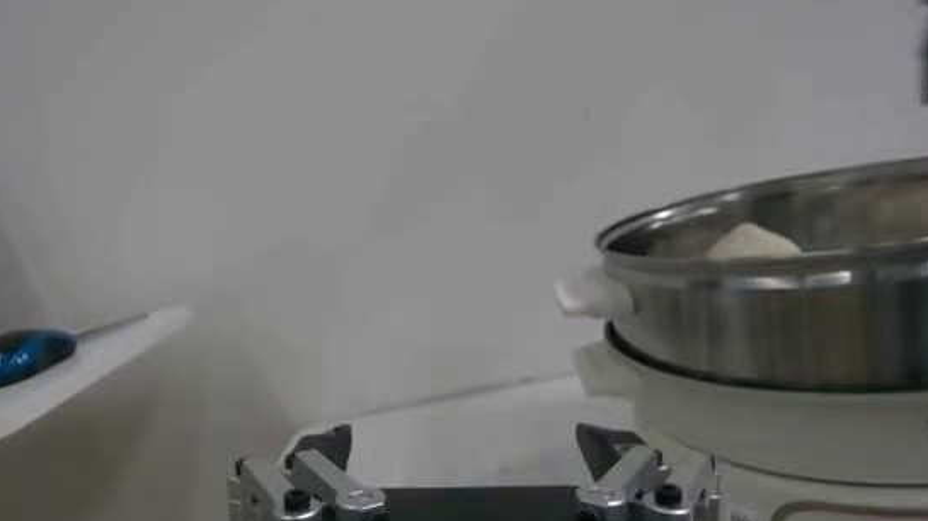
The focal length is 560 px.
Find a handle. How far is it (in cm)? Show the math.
Position in the image: (591, 295)
Edges: (560, 303), (626, 286)
Apparent size = √((626 − 560)² + (303 − 286)²) = 68 px
Real size ≈ 4.6 cm
Depth = focal length × real size / apparent size = 560 × 4.6 / 68 = 37.9 cm
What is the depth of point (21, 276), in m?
0.754
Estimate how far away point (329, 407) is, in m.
0.777
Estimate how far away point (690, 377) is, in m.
0.334
